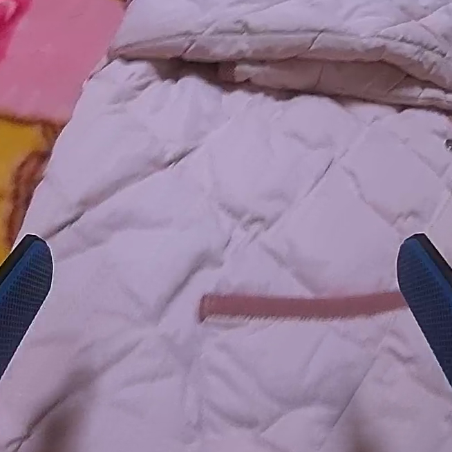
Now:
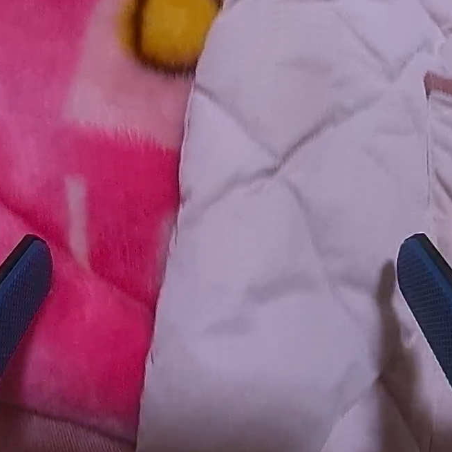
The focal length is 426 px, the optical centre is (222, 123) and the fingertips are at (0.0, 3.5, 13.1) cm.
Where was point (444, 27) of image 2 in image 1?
[243, 220]
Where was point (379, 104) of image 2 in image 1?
[134, 353]
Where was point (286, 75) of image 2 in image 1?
[33, 354]
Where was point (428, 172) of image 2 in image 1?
[196, 404]
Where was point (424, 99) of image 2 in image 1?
[193, 331]
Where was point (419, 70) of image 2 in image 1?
[192, 297]
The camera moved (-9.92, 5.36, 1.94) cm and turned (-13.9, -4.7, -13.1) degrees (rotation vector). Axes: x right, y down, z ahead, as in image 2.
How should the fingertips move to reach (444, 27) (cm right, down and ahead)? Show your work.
Same point in image 1: (243, 220)
Lens distortion: too large to triangulate
Depth by eye ≈ 20.5 cm
Right of the camera ≈ 12.1 cm
Down from the camera ≈ -5.2 cm
From the fingertips = (right, down, depth) - fingertips = (12.1, -5.2, 20.5) - (0.0, 3.5, 13.1) = (12.1, -8.7, 7.4) cm
Would the fingertips close on that exact spot? no
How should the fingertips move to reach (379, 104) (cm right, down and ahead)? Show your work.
Same point in image 1: (134, 353)
Lens distortion: too large to triangulate
Depth by eye ≈ 15.3 cm
Right of the camera ≈ 6.0 cm
Down from the camera ≈ -0.7 cm
From the fingertips = (right, down, depth) - fingertips = (6.0, -0.7, 15.3) - (0.0, 3.5, 13.1) = (6.0, -4.2, 2.2) cm
Would the fingertips close on that exact spot? no
